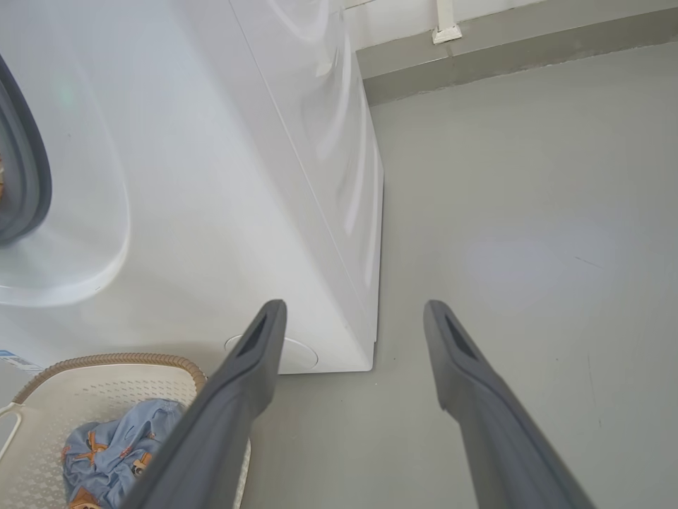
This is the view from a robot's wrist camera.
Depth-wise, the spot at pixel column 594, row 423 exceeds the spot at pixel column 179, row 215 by 9.2 cm.
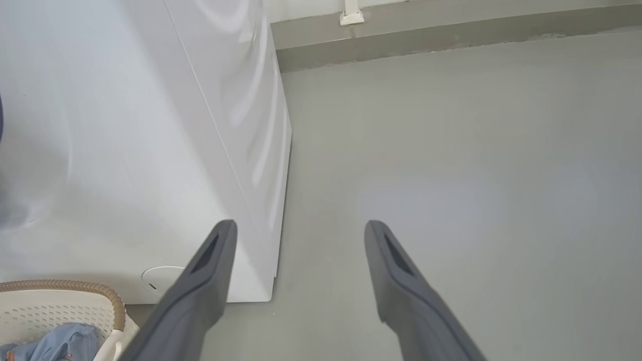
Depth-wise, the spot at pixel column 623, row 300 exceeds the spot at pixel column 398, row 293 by 33.4 cm.
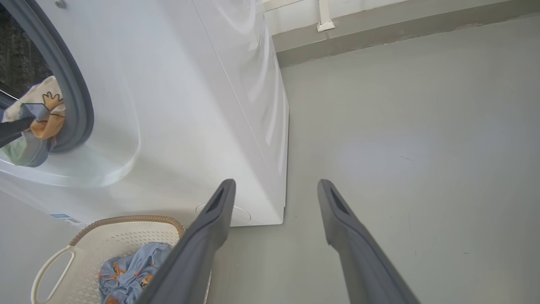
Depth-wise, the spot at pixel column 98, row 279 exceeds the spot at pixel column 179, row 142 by 17.0 cm.
